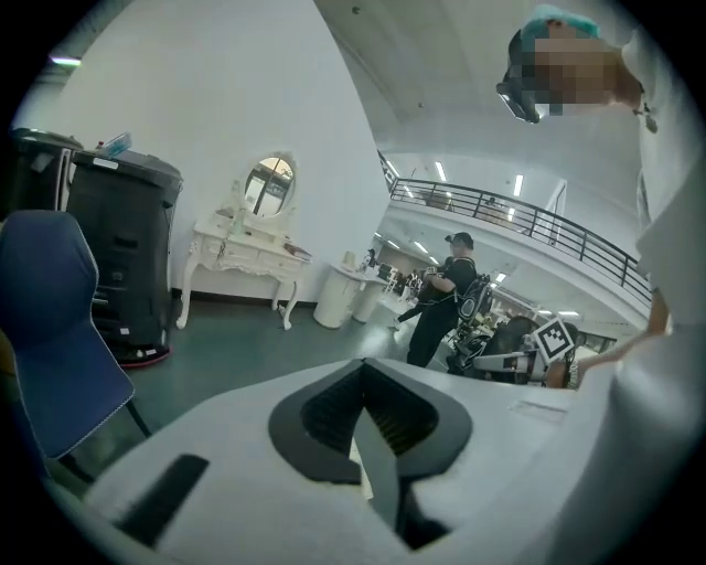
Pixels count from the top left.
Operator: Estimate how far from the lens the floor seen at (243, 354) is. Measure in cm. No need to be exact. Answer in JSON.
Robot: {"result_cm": 104}
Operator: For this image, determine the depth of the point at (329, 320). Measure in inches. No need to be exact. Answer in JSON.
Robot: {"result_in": 79}
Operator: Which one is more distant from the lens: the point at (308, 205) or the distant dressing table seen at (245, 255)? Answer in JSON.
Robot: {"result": "point at (308, 205)"}
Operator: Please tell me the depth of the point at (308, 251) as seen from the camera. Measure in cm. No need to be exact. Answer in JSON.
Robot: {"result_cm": 192}
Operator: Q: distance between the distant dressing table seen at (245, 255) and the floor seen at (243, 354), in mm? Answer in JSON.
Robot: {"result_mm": 738}
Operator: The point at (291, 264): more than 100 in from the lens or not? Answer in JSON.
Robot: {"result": false}
